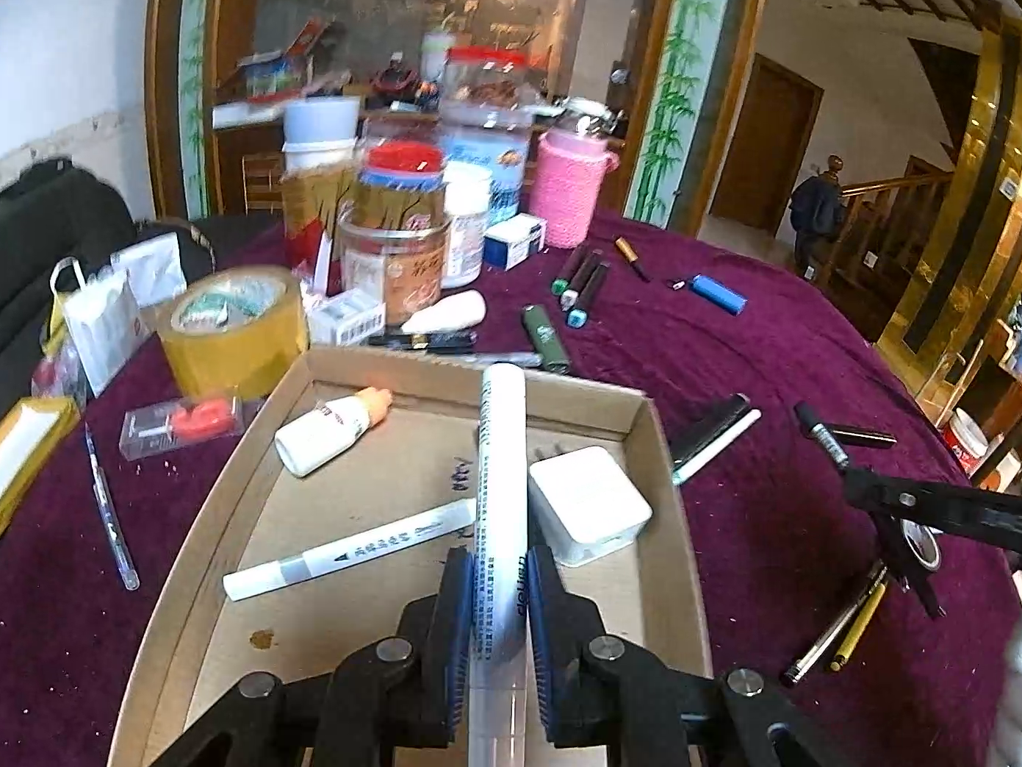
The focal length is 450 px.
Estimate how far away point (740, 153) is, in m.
3.545
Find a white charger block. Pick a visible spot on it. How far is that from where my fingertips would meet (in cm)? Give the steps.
Where the fingertips would meet: pixel (498, 558), depth ≈ 13.1 cm
White charger block: pixel (587, 504), depth ≈ 21.1 cm
Forward = object depth - fingertip depth = 21.1 - 13.1 = 8.0 cm
Right of the fingertips ≈ 4.2 cm
Down from the fingertips ≈ -0.5 cm
Distance = √(forward² + right² + down²) = √(8.0² + 4.2² + (-0.5)²) = 9.0 cm
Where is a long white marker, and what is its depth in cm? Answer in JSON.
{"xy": [500, 506], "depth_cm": 12.9}
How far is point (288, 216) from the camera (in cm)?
31.3
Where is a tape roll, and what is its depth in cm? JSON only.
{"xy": [234, 329], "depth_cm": 23.6}
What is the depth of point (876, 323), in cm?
209.6
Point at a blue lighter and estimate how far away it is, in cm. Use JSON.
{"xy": [719, 294], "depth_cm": 48.1}
